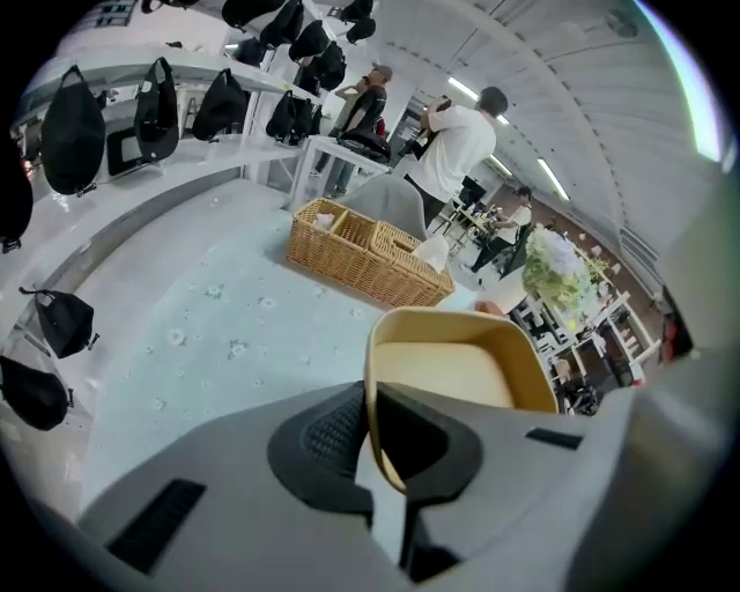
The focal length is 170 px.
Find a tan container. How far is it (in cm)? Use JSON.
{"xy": [363, 253], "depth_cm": 27.3}
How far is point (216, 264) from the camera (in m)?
0.227
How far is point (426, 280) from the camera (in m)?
0.290
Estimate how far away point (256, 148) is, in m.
0.725
